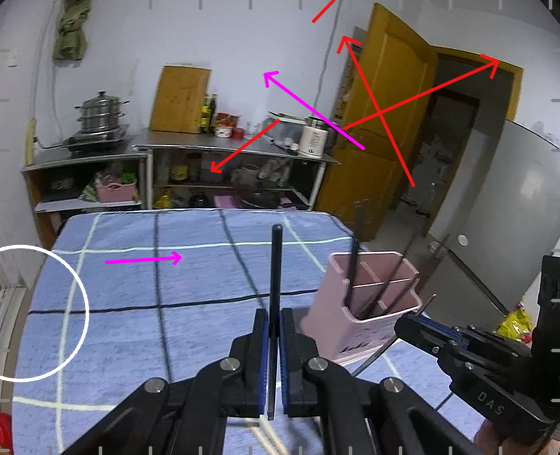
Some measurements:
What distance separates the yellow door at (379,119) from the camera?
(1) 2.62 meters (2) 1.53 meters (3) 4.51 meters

2

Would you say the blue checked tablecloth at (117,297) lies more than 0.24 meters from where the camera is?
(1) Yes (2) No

1

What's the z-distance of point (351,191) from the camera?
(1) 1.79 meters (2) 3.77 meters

1

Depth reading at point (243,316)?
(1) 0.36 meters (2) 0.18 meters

1

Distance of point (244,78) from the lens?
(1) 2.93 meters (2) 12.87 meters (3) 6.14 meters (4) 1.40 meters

4

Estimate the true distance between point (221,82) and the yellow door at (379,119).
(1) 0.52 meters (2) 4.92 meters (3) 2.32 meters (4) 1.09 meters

4

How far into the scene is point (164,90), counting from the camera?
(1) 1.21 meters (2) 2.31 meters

1

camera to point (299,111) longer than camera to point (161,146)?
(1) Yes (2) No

1

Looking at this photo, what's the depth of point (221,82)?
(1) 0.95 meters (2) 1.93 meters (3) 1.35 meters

3

